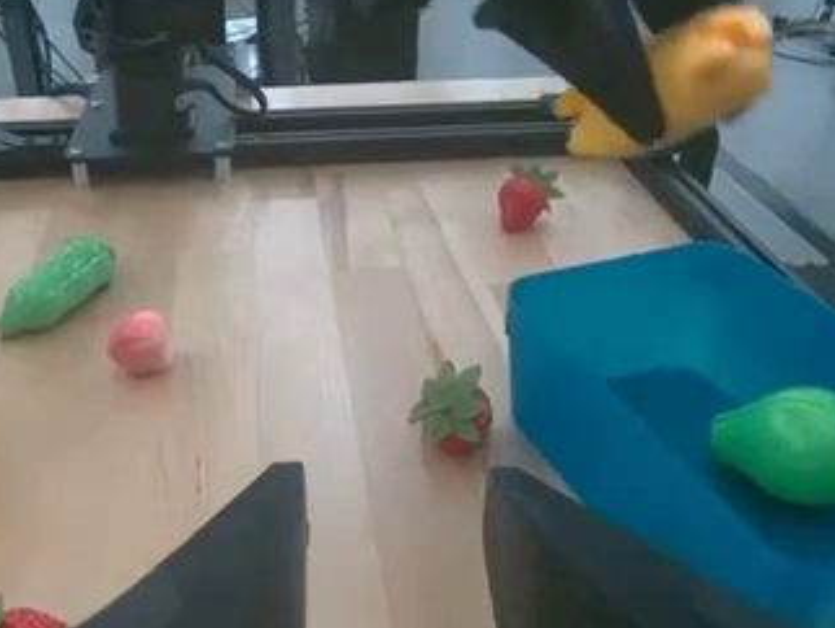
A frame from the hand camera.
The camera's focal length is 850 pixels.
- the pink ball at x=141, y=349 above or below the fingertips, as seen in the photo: above
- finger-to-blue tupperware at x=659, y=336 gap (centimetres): 36.2
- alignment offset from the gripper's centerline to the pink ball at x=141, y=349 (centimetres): 9.9 to the left and 7.8 down
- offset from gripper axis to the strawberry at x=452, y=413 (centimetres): 5.1 to the right and 9.1 down
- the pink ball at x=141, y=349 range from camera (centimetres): 43.1
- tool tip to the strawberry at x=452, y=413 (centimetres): 27.8
